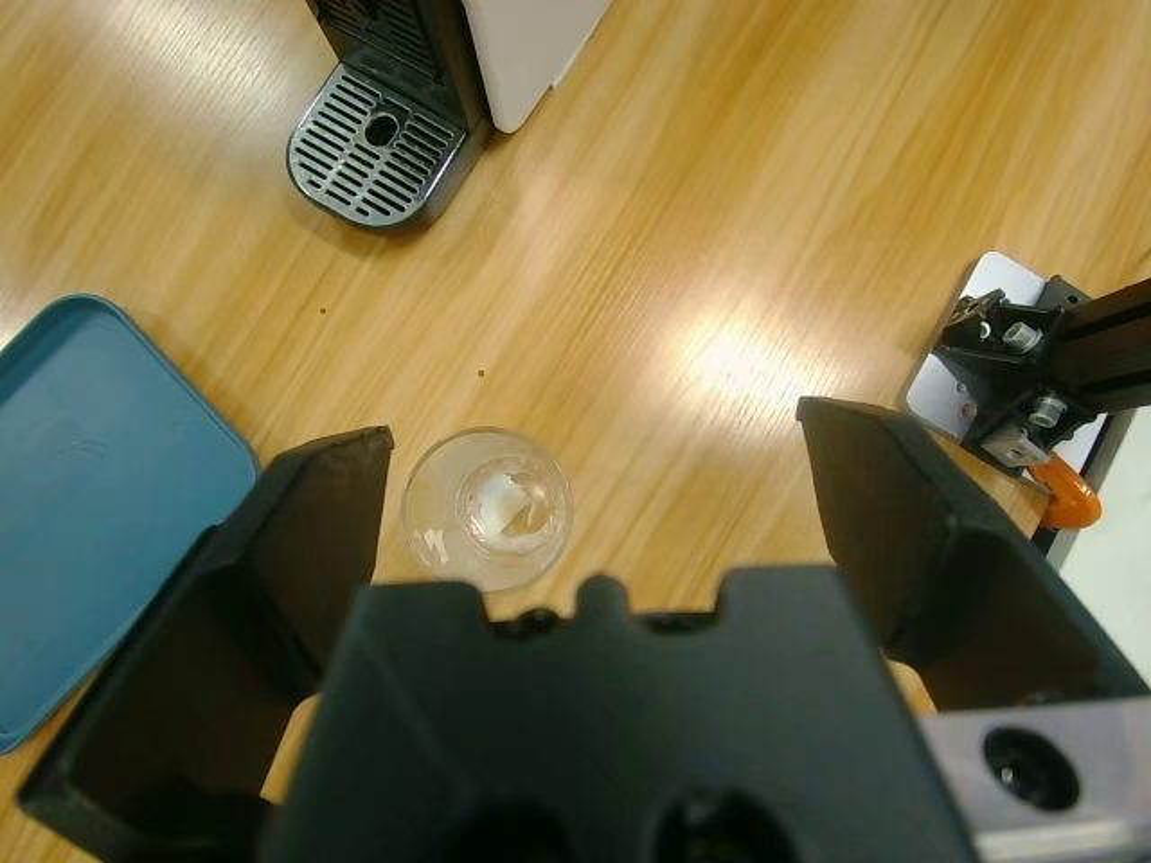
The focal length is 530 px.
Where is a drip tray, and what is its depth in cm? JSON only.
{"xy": [369, 153], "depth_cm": 29.2}
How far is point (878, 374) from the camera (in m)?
0.314
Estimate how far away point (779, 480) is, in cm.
31.0
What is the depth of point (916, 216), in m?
0.320
